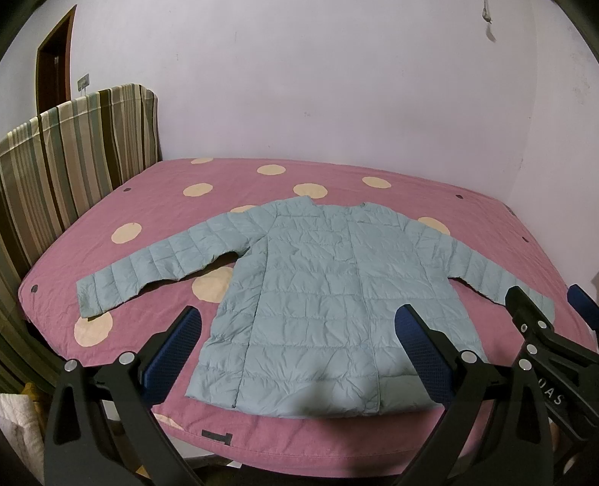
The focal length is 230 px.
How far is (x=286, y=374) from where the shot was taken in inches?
10.77

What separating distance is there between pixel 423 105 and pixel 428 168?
295 mm

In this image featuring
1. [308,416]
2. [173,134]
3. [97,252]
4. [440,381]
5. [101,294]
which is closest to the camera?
[440,381]

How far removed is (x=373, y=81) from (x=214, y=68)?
0.69m

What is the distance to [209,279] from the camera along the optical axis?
0.43 m

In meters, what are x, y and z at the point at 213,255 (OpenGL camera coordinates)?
(-0.176, -0.025, -0.454)

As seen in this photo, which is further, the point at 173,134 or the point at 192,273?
the point at 173,134

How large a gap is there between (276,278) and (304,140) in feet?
2.45

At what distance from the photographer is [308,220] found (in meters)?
0.58

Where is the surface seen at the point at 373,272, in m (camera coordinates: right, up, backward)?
(0.146, -0.059, -0.446)

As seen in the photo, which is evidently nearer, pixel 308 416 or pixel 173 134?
pixel 308 416

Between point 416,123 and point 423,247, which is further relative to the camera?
point 416,123

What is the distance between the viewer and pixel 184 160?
3.374 ft

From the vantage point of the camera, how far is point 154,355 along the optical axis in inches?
2.61

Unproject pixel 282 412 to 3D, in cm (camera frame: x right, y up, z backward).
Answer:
(-2.1, -21.0, -23.2)

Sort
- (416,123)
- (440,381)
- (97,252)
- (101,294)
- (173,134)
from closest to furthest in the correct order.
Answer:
1. (440,381)
2. (101,294)
3. (97,252)
4. (416,123)
5. (173,134)

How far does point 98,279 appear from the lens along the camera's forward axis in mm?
370

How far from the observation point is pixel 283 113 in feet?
2.94

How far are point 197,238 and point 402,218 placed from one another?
1.801 feet

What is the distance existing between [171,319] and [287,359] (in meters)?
0.21

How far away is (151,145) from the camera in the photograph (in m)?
0.98

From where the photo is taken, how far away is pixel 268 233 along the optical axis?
53.4 centimetres

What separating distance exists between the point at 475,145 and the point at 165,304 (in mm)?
1275
